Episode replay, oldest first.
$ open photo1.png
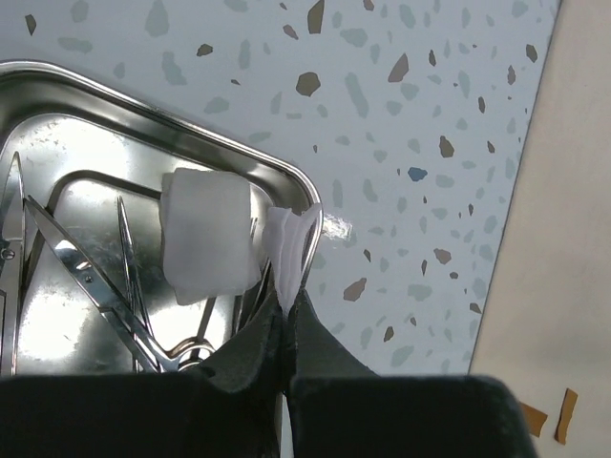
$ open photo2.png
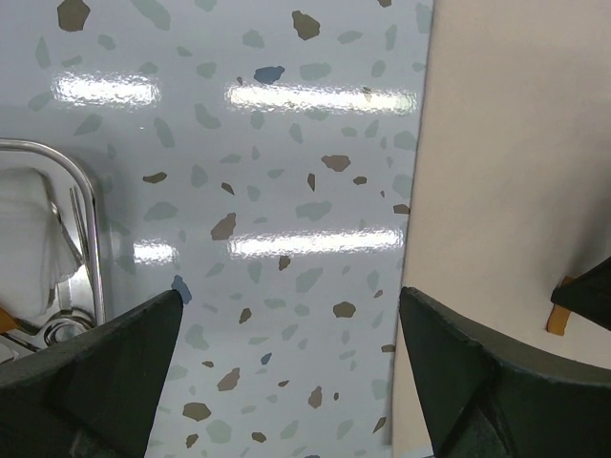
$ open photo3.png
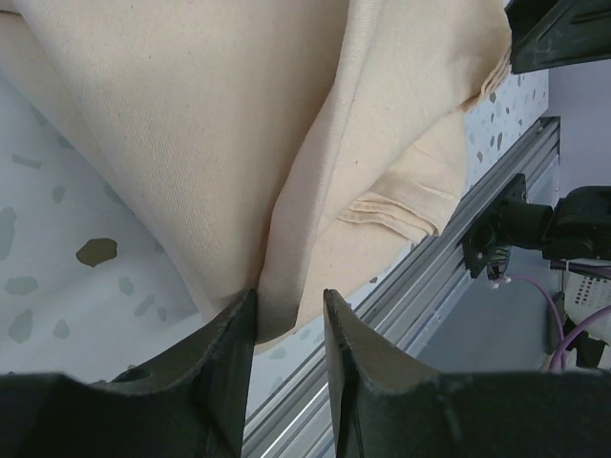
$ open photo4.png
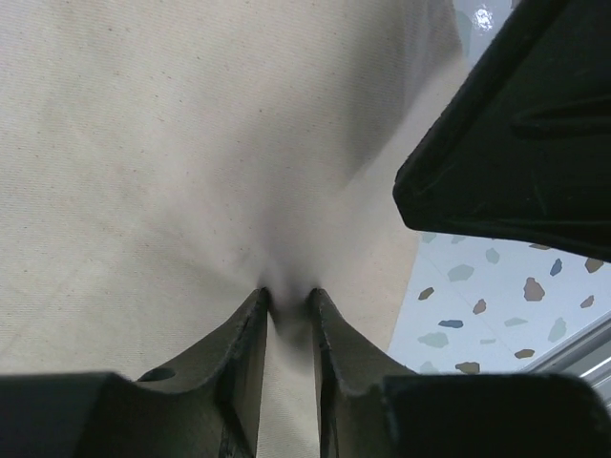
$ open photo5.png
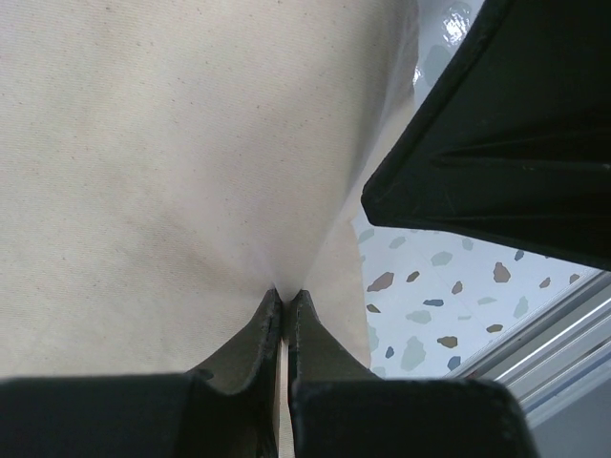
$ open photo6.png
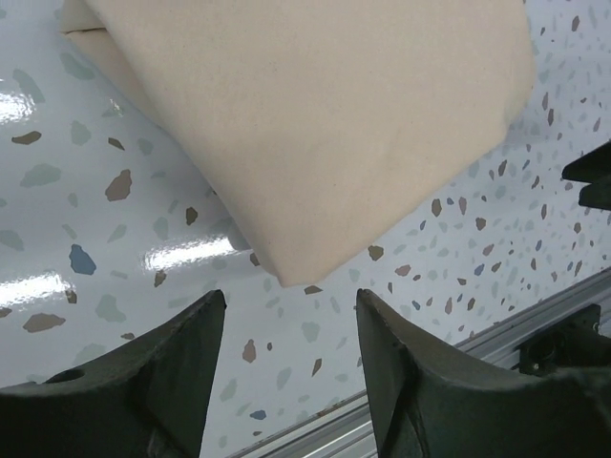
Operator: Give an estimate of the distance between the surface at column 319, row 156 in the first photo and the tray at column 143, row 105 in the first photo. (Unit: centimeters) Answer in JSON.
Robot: {"value_cm": 11.6}
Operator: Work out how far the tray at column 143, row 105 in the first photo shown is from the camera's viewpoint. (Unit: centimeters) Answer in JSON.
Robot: {"value_cm": 16.4}
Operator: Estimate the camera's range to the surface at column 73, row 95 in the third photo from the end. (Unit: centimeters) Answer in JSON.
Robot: {"value_cm": 10.9}
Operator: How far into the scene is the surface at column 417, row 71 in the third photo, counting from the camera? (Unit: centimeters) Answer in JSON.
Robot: {"value_cm": 20.8}
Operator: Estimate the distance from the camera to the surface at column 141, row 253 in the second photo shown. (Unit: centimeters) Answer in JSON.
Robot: {"value_cm": 24.0}
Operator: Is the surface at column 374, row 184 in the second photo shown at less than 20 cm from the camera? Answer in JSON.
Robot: {"value": false}
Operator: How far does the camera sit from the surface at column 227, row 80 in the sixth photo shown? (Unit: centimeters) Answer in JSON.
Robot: {"value_cm": 17.8}
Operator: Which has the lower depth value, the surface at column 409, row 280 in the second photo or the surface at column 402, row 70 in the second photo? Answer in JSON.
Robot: {"value": "surface at column 402, row 70 in the second photo"}
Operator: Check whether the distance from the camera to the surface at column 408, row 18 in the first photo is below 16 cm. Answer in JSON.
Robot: {"value": false}
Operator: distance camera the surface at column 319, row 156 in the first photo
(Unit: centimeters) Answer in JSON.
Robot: {"value_cm": 24.8}
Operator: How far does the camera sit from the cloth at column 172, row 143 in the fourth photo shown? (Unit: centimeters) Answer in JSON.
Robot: {"value_cm": 11.8}
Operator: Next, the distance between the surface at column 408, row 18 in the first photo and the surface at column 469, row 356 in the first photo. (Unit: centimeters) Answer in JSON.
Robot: {"value_cm": 28.3}
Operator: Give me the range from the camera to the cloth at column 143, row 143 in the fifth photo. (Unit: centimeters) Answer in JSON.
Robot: {"value_cm": 13.4}
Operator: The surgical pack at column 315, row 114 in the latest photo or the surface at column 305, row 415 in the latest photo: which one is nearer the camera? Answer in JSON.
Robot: {"value": "surgical pack at column 315, row 114 in the latest photo"}
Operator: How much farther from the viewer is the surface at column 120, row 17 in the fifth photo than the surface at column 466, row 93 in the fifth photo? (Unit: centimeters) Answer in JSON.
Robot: {"value_cm": 3.8}
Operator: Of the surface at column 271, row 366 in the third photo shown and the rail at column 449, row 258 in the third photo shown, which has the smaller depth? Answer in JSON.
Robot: {"value": "surface at column 271, row 366 in the third photo shown"}
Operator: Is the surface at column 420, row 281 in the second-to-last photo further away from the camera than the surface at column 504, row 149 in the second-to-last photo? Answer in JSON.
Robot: {"value": true}
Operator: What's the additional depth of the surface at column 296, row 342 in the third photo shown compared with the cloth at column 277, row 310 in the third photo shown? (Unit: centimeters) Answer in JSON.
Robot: {"value_cm": 16.3}
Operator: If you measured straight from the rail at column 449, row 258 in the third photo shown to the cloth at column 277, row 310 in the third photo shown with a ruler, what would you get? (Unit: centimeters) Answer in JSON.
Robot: {"value_cm": 37.8}
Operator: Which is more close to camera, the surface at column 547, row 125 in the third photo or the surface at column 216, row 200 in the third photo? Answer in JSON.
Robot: {"value": "surface at column 216, row 200 in the third photo"}
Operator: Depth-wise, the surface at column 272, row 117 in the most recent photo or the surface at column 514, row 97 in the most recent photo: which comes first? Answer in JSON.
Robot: {"value": "surface at column 272, row 117 in the most recent photo"}
